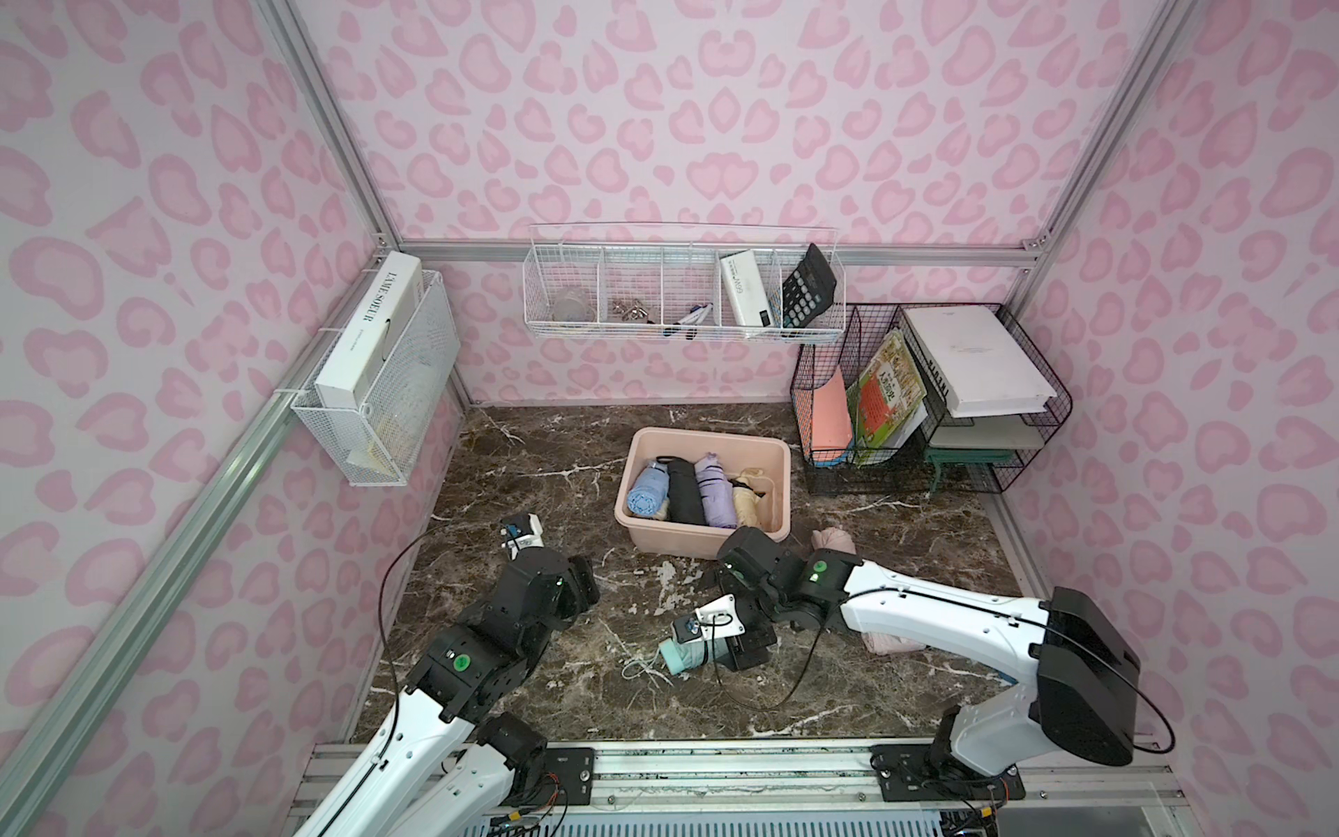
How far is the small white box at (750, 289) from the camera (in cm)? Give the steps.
Opposite edges: (737, 251), (762, 327)
True size ~ 14.0 cm
Size in pixels = sqrt((762 - 737)**2 + (327 - 251)**2) = 80 px
Focal length ~ 520 px
Distance from the camera = focal length * true size / size in pixels = 520 * 14.0 / 80 = 91.0 cm
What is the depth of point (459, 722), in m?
0.47
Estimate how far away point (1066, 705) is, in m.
0.42
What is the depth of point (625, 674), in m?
0.84
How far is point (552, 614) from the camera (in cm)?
56.3
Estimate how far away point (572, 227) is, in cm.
95.6
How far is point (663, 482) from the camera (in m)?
0.96
